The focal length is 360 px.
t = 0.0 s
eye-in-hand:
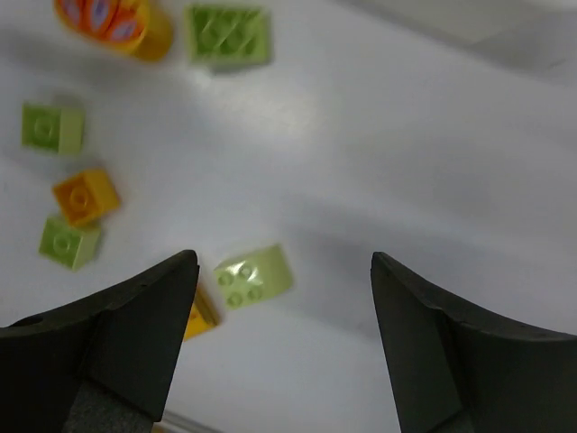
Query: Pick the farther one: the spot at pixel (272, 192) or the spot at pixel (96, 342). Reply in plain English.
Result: Comparing the spot at pixel (96, 342) and the spot at pixel (272, 192), the more distant object is the spot at pixel (272, 192).
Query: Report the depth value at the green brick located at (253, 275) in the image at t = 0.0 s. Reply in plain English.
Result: The distance between the lens and the green brick located at (253, 275) in the image at t = 0.0 s is 25.2 cm.
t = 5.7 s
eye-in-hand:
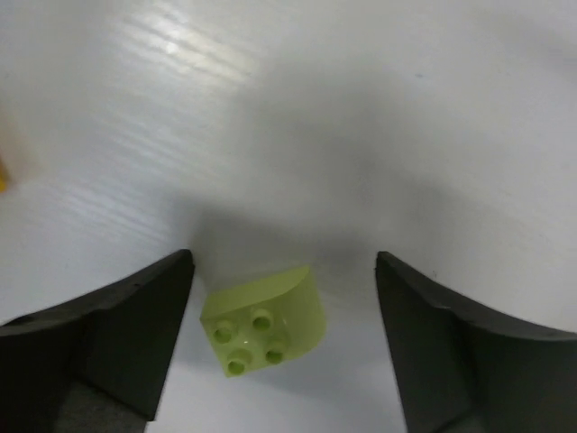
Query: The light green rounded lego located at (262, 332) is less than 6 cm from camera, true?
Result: No
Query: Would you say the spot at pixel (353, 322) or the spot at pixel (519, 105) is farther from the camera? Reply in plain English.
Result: Seen from the camera, of the spot at pixel (353, 322) and the spot at pixel (519, 105) the further one is the spot at pixel (353, 322).
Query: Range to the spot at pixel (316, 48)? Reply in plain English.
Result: The camera sees the spot at pixel (316, 48) at a depth of 12.9 cm.
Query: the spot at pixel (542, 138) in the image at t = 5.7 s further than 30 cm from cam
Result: No
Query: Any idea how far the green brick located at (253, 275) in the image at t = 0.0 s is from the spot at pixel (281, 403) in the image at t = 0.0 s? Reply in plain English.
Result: The spot at pixel (281, 403) in the image at t = 0.0 s lies at a distance from the green brick located at (253, 275) in the image at t = 0.0 s of about 11.8 cm.
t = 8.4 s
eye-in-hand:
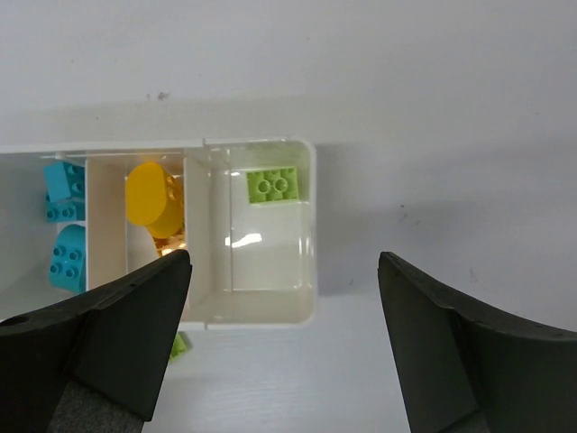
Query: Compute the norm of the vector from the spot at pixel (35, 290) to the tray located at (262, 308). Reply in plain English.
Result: Straight-line distance, the spot at pixel (35, 290) to the tray located at (262, 308): 22.5 cm.
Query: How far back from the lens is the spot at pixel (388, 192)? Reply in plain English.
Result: Looking through the camera, the spot at pixel (388, 192) is about 34.6 cm away.
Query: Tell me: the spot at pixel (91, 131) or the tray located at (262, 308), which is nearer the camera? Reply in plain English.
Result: Of the spot at pixel (91, 131) and the tray located at (262, 308), the one in front from the camera's view is the tray located at (262, 308).
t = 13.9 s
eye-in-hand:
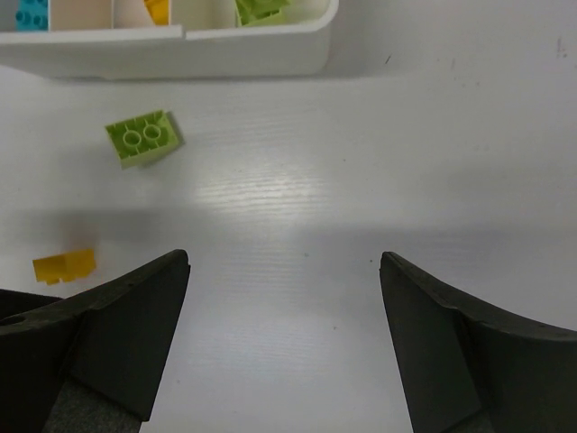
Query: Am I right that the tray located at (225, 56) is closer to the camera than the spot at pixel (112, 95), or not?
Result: Yes
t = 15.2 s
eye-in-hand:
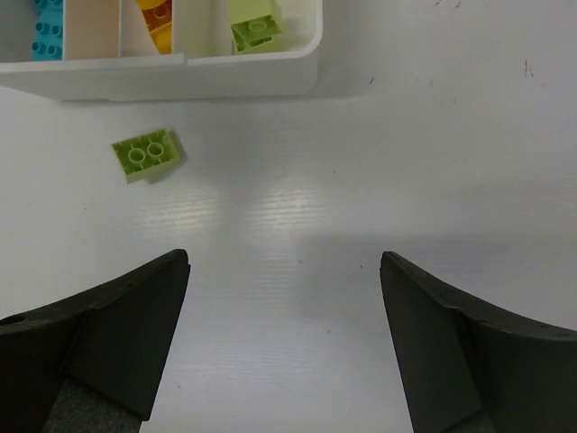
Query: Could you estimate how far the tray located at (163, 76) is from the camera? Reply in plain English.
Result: The camera sees the tray located at (163, 76) at a depth of 24.2 cm.
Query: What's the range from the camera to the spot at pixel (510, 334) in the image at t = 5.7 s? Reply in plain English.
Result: Looking through the camera, the spot at pixel (510, 334) in the image at t = 5.7 s is about 6.3 cm away.
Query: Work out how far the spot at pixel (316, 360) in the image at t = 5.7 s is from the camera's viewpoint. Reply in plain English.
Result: The camera's distance to the spot at pixel (316, 360) in the image at t = 5.7 s comes out to 17.1 cm.
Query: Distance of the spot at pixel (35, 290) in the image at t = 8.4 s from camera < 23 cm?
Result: No
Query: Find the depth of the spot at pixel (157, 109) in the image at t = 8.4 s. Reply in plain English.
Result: The distance from the camera to the spot at pixel (157, 109) in the image at t = 8.4 s is 36.2 cm.
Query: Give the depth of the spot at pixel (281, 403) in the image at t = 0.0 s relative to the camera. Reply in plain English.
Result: The camera is separated from the spot at pixel (281, 403) in the image at t = 0.0 s by 28.7 cm.
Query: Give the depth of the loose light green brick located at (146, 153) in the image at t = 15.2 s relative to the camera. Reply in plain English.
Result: The range from the camera to the loose light green brick located at (146, 153) in the image at t = 15.2 s is 30.7 cm.
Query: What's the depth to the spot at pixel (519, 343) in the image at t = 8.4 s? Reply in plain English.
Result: The camera depth at the spot at pixel (519, 343) in the image at t = 8.4 s is 5.5 cm.
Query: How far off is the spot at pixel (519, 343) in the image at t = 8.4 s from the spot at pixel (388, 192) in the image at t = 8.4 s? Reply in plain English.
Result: distance from the spot at pixel (388, 192) in the image at t = 8.4 s to the spot at pixel (519, 343) in the image at t = 8.4 s is roughly 29.9 cm
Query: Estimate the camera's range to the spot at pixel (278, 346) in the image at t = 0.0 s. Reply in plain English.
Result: The spot at pixel (278, 346) in the image at t = 0.0 s lies at roughly 27.8 cm from the camera.
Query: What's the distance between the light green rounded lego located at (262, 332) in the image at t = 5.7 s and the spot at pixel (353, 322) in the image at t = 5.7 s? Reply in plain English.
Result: The light green rounded lego located at (262, 332) in the image at t = 5.7 s and the spot at pixel (353, 322) in the image at t = 5.7 s are 4.8 cm apart.
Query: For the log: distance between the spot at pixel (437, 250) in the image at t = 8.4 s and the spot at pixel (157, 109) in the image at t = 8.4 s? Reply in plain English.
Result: The actual distance between the spot at pixel (437, 250) in the image at t = 8.4 s and the spot at pixel (157, 109) in the image at t = 8.4 s is close to 31.5 cm.
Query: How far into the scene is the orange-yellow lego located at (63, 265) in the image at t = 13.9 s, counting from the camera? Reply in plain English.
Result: Looking through the camera, the orange-yellow lego located at (63, 265) in the image at t = 13.9 s is about 28.6 cm away.
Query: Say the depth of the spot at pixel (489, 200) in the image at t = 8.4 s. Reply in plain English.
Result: The spot at pixel (489, 200) in the image at t = 8.4 s sits 34.0 cm from the camera.
